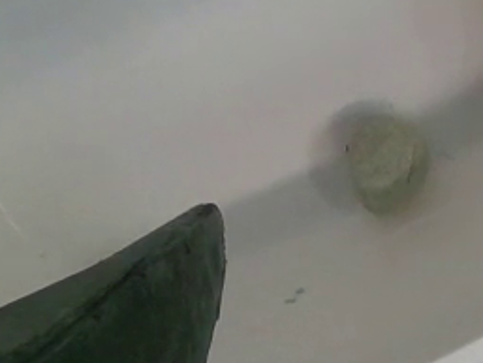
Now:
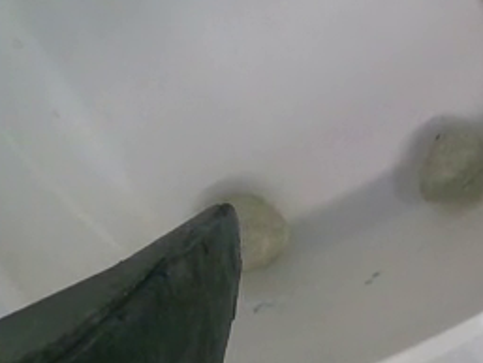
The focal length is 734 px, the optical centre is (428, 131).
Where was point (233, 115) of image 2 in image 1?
[126, 80]
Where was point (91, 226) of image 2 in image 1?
out of view
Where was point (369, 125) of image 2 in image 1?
[301, 106]
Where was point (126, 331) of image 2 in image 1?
on the gripper
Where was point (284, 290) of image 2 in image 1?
hidden
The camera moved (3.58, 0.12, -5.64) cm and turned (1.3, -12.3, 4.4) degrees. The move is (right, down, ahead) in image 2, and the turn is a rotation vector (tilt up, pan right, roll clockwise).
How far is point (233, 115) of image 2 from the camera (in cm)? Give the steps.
In image 1: (126, 80)
Lens distortion: small
Without the rotation = (126, 80) rotated by (-1.3, 12.3, -4.4) degrees = (296, 115)
Parallax in x = 296 − 233 = 63 px
Pixels from centre = 296 − 428 = -132 px
Depth = (focal length × move right − pixels from centre × move ahead) ÷ parallax = (734 × 3.58 − (-132) × (-5.64)) ÷ 63 = (2627.72 − 744.48) ÷ 63 = 1883.24 ÷ 63 = 29.9 cm
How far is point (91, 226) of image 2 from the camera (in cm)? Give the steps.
In image 1: out of view, so can't triangulate
Depth ≈ 30.9 cm
